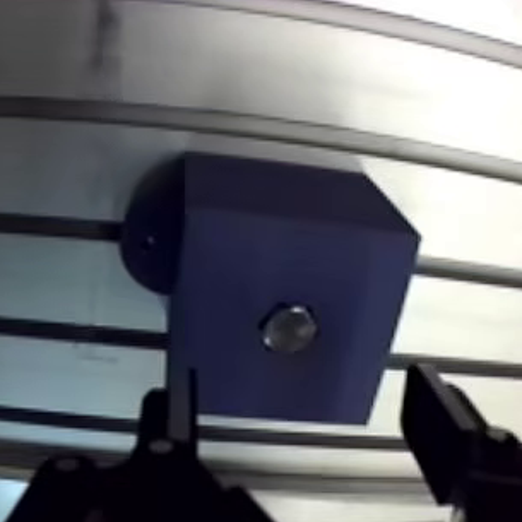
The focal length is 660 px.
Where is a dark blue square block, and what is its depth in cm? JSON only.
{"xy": [302, 238], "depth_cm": 19.7}
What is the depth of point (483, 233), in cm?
27.0
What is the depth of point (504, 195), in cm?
26.1
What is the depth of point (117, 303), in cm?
28.7
